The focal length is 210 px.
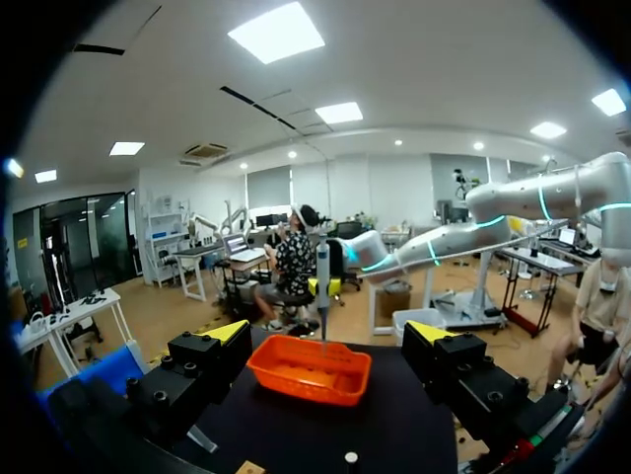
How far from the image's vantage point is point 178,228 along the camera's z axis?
156.77 inches

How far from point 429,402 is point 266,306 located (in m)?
1.918

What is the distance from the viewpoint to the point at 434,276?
320.6cm

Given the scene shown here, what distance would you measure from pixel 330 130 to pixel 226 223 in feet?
7.911

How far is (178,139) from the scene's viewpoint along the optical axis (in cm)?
245.2

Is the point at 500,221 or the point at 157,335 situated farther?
the point at 157,335

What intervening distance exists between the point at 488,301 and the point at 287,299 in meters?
2.226

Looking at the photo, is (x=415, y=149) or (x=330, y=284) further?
(x=415, y=149)

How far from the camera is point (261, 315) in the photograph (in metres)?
2.367

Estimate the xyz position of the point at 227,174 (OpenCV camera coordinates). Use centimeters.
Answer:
(-288.1, -212.7, 538.3)

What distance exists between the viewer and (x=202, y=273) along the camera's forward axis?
411.0 cm

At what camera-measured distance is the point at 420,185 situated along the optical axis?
15.032 feet

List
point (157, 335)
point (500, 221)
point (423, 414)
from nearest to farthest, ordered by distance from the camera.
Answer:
point (423, 414), point (500, 221), point (157, 335)

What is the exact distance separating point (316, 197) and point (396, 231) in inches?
103.52

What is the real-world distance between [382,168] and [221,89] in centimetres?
406.4

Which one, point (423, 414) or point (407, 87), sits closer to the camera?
point (423, 414)

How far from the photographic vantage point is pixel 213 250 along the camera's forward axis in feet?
9.500

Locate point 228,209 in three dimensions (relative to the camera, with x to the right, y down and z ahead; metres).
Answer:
(-1.454, -0.555, 2.853)

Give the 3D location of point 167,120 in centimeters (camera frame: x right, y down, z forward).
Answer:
(-207.6, -164.9, 175.9)

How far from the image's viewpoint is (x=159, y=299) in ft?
8.740

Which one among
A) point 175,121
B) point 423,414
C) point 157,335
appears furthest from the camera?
point 175,121

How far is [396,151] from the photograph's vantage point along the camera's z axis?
14.601 ft

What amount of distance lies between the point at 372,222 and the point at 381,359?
3927 mm
